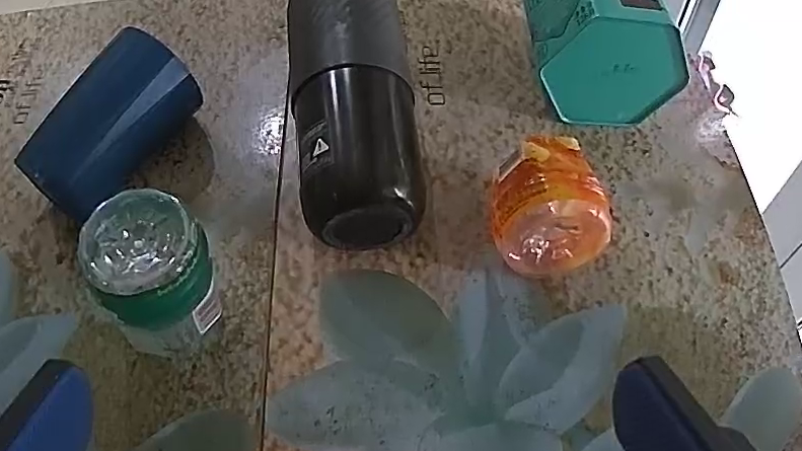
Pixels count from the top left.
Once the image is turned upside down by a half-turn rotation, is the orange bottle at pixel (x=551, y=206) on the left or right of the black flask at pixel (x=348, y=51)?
Left.

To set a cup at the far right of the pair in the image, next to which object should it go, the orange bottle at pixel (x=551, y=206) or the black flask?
The orange bottle.

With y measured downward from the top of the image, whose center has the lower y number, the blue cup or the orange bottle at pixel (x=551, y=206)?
The blue cup.

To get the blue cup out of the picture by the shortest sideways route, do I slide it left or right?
Left.

